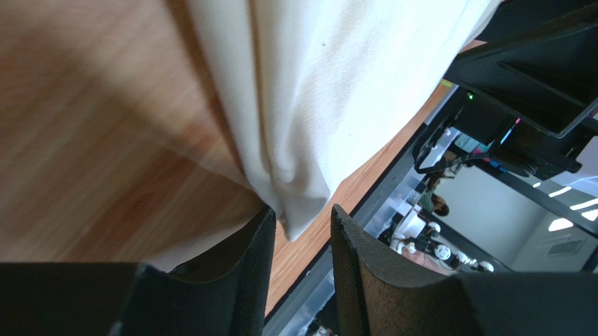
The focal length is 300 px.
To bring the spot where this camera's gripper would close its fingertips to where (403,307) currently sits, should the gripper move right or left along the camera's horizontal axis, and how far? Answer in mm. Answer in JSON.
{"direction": "right", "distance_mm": 16}

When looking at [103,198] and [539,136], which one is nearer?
[103,198]

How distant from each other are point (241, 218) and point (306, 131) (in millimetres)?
50

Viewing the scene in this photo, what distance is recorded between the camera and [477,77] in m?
0.191

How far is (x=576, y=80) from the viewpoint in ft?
0.533

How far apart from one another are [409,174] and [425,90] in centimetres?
31.2

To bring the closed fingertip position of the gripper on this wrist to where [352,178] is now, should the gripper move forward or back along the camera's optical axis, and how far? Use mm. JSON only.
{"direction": "forward", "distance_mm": 99}

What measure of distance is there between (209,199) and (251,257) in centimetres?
3.2

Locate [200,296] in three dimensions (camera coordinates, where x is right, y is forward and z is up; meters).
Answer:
(-0.016, 0.046, -0.019)

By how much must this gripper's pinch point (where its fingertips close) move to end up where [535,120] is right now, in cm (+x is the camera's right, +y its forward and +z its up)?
(14.2, 3.3, 5.0)

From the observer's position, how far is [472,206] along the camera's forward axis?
4144mm

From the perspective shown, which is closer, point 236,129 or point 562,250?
point 236,129

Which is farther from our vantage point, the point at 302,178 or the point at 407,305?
the point at 302,178

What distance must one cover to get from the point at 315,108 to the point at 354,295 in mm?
65

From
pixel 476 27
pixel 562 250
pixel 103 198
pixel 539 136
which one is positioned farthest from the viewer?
pixel 562 250

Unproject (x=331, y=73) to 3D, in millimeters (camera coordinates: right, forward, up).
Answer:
(10, 106, 34)

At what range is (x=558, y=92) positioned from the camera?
165 mm

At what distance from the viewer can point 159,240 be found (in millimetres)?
96

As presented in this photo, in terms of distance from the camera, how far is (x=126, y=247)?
0.086 meters

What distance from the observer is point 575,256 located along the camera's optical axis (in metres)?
3.480

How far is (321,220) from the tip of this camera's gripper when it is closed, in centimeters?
10.6

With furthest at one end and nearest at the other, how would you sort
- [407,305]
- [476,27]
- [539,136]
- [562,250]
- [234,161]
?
[562,250], [539,136], [476,27], [234,161], [407,305]

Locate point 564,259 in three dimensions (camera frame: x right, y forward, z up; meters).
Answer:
(3.068, 3.521, -1.040)

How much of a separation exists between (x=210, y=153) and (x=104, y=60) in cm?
4.1

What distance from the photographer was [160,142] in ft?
0.239

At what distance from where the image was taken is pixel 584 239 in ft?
11.514

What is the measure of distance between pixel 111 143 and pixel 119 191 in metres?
0.015
